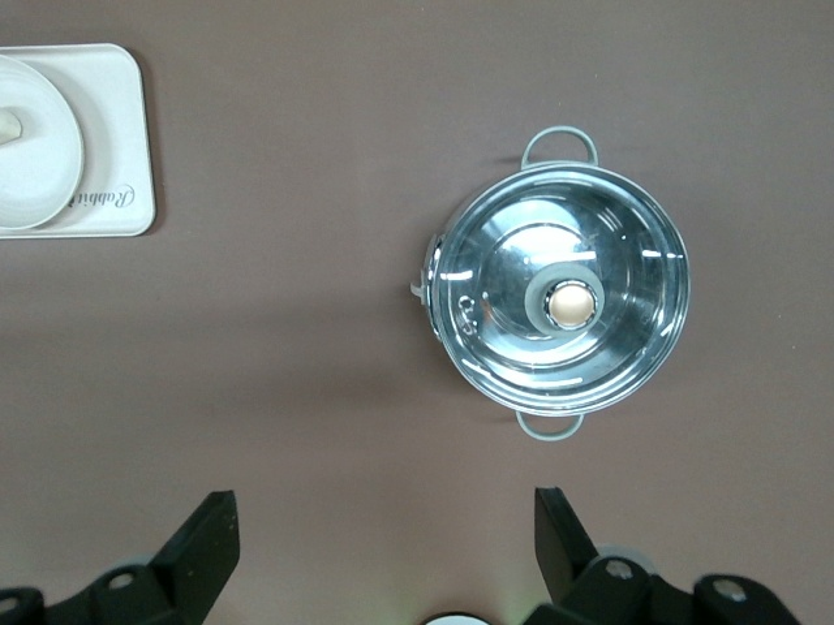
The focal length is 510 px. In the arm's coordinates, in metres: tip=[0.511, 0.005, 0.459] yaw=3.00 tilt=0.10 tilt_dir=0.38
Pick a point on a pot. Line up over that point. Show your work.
Pot: pixel (551, 289)
Going straight down, the gripper lands at: (435, 318)
Gap right in the image ≈ 0.102 m
Gap up in the image ≈ 0.035 m
Image right, in the arm's axes = (cos(yaw), sin(yaw)) = (cos(3.00), sin(3.00)) = (-0.990, 0.141)
Image up, in the arm's axes = (-sin(yaw), cos(yaw)) = (-0.141, -0.990)
Move = gap right × image right + gap up × image up = 0.102 × (-0.990, 0.141) + 0.035 × (-0.141, -0.990) = (-0.106, -0.020) m
Goal = tip + move = (0.511, 0.005) + (-0.106, -0.020) = (0.405, -0.015) m
Distance to move = √((-0.106)² + (-0.020)²) = 0.108 m
Lined up before the move (within 0.02 m)? 0.108 ≥ 0.02, so no
